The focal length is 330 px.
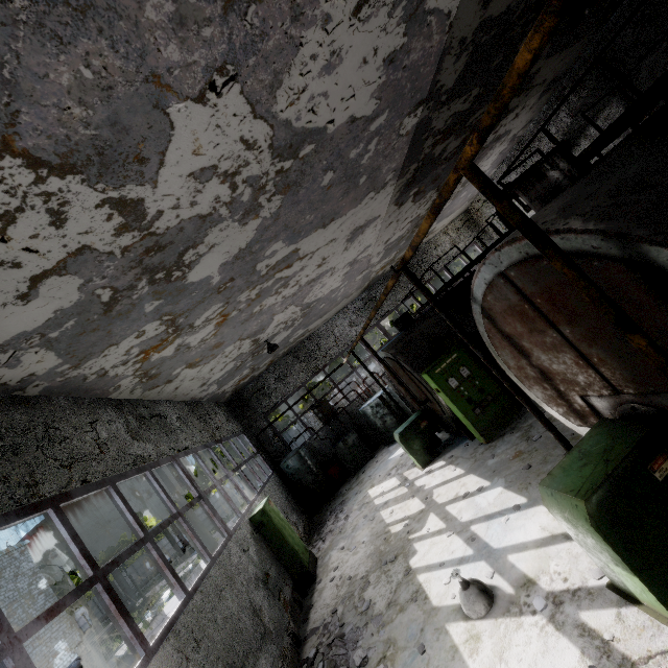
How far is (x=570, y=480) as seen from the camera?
3.61m

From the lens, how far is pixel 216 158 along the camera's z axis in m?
4.28

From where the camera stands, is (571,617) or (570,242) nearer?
(570,242)

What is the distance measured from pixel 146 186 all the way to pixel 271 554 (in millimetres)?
9585

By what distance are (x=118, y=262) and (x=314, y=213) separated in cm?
410

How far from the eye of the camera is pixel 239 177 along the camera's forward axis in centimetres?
485

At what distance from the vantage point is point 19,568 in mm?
27547

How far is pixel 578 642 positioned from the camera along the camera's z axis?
11.6 ft

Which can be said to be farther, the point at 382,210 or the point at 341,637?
the point at 382,210

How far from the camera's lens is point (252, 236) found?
6344 mm

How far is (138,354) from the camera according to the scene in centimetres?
700

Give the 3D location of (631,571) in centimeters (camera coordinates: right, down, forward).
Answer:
(280, 223, 313)

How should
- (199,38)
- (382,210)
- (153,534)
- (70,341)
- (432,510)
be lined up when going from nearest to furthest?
(199,38), (70,341), (153,534), (432,510), (382,210)

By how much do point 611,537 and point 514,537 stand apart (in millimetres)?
2697

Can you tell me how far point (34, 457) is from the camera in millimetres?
4809

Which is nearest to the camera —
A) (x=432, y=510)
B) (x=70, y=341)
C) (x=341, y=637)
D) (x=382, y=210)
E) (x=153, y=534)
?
(x=70, y=341)

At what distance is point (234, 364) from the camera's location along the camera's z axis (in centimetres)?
1277

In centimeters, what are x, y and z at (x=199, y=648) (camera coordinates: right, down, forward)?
(-199, 467, 495)

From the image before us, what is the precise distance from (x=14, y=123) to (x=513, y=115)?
45.1 feet

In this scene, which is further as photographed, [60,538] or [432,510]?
[432,510]

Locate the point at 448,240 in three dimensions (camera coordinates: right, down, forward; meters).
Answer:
(6.88, -5.62, 20.11)

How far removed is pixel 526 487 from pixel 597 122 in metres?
13.8

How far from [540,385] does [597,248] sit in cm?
267
